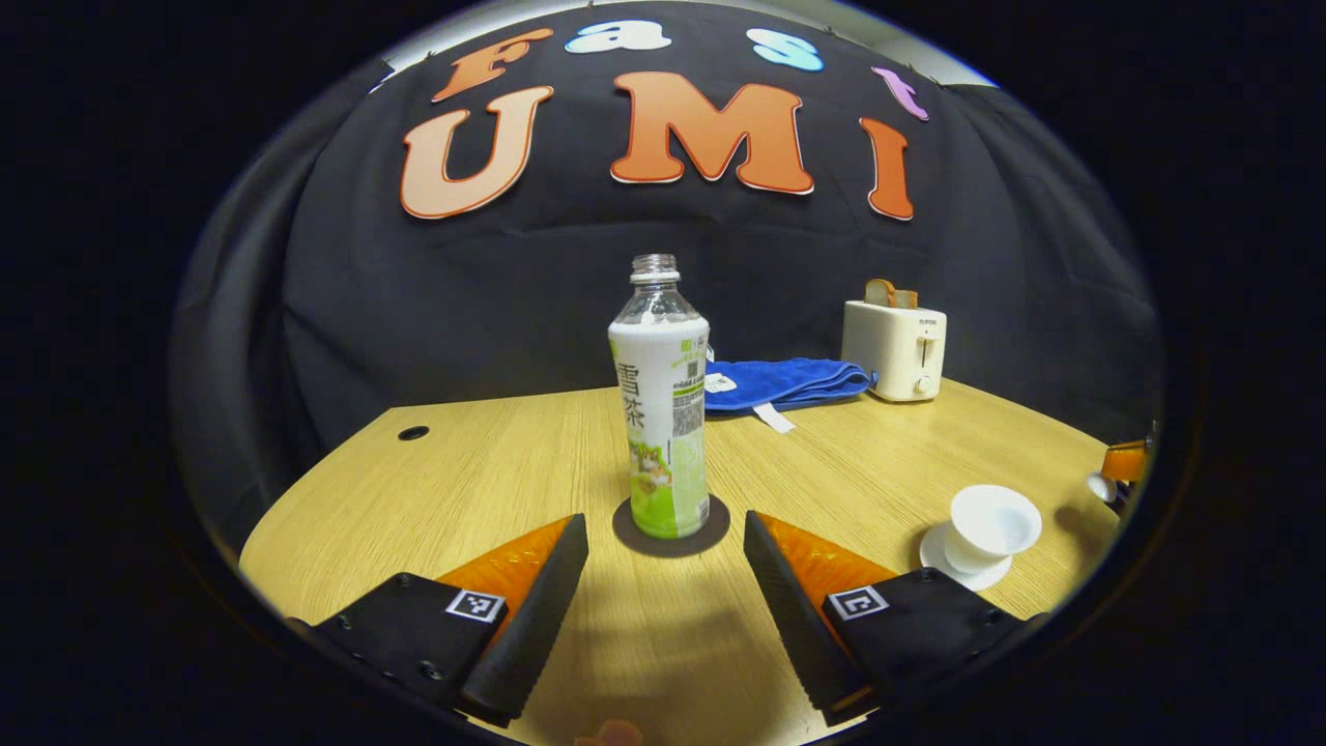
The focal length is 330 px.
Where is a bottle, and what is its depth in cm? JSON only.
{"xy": [656, 330], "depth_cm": 17.3}
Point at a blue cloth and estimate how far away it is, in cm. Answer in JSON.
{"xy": [803, 381], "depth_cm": 49.6}
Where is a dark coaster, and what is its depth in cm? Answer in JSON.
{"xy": [660, 547], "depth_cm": 21.6}
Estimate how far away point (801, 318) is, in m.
0.642
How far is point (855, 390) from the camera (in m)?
0.479
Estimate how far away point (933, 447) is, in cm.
30.6
